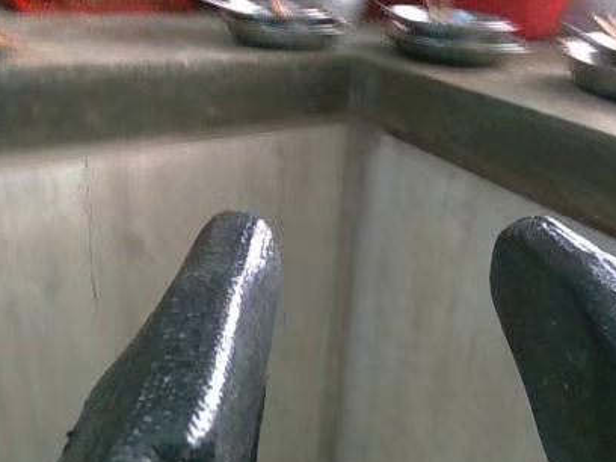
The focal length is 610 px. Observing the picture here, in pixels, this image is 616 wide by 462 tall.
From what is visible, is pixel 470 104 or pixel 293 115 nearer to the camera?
pixel 470 104

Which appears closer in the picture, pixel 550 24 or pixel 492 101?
pixel 492 101

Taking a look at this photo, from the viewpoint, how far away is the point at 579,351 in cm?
7.3

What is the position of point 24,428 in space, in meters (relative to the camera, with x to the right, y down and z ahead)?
(-0.309, 0.214, 0.704)

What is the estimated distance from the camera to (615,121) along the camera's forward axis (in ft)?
1.705

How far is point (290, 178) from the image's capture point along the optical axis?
0.754 metres

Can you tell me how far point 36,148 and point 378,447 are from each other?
65.2cm

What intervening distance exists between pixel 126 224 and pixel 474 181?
0.372 meters

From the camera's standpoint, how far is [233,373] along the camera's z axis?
0.218ft

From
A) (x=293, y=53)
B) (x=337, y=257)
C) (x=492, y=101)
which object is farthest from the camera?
(x=337, y=257)

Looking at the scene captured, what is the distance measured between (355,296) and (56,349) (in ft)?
1.319

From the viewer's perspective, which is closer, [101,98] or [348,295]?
[101,98]

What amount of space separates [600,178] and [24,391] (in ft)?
2.012

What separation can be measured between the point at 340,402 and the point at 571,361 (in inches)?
37.23

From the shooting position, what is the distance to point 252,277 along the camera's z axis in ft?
0.271

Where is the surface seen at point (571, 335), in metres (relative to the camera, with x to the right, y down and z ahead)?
(0.033, 0.013, 0.076)

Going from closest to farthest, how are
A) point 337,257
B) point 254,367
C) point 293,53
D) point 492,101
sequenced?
point 254,367
point 492,101
point 293,53
point 337,257

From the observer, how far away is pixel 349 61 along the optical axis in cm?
73.2

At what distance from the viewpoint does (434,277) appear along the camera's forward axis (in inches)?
29.41

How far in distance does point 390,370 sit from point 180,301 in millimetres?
831

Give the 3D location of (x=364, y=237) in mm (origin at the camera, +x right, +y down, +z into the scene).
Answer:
(78, 9, 842)

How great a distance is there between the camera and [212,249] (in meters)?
0.087

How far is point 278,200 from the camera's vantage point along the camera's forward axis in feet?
2.482
